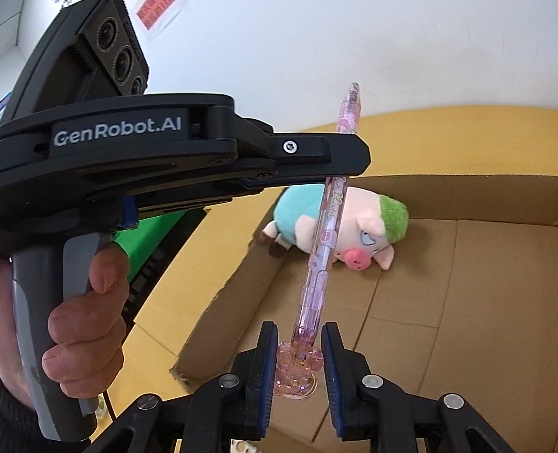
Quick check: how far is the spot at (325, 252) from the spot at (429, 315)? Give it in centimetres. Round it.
21 centimetres
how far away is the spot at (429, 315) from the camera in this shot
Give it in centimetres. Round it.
25 centimetres
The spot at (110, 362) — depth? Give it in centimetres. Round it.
10 centimetres
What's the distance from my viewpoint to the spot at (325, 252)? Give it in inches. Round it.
5 inches
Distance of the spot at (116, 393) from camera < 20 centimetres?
no
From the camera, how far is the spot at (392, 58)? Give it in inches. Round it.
22 inches
